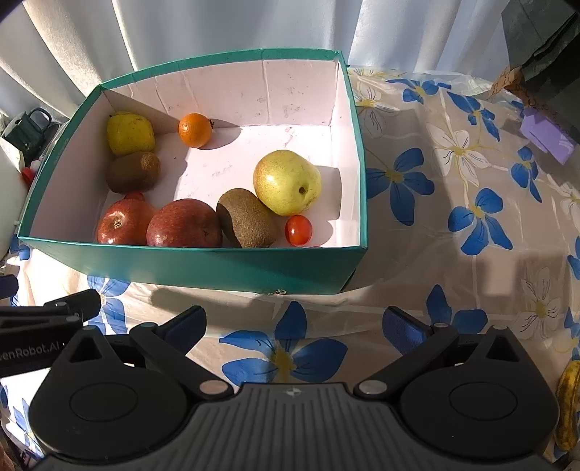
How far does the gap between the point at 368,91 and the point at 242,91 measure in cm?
19.0

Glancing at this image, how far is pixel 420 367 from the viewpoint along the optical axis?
6.2 centimetres

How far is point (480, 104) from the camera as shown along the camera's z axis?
1.121 feet

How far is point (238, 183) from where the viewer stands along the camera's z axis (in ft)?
0.916

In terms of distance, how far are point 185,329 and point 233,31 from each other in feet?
1.309

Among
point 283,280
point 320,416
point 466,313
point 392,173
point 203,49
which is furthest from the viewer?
point 203,49

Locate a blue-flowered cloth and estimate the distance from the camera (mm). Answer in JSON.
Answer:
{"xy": [453, 203], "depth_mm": 264}

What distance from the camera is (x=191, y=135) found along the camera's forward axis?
273 mm

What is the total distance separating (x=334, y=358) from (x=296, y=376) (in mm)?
35

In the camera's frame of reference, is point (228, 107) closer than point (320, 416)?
No

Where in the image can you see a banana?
(567, 406)

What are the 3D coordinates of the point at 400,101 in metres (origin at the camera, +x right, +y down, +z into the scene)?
(0.153, -0.203, 0.326)

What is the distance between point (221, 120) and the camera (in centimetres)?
30.2

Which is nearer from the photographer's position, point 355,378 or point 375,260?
point 355,378

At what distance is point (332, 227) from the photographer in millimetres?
256

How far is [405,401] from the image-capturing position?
4.9 cm

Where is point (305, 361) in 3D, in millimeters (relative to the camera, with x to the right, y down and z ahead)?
(11, 98, 211)

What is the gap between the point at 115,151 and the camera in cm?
26.6

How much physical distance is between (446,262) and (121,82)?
0.408 meters
